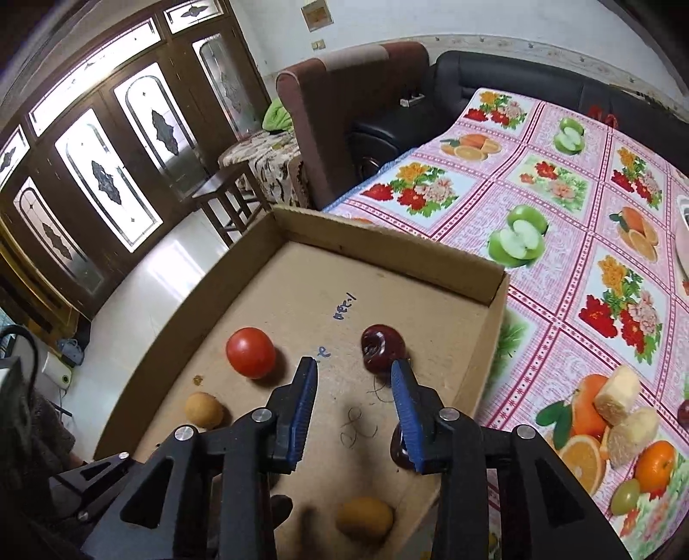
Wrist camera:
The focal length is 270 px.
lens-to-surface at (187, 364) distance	192 mm
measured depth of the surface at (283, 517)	96 mm
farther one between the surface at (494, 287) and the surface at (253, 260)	The surface at (253, 260)
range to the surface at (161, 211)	2208 mm
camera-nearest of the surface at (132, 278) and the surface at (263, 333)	The surface at (263, 333)
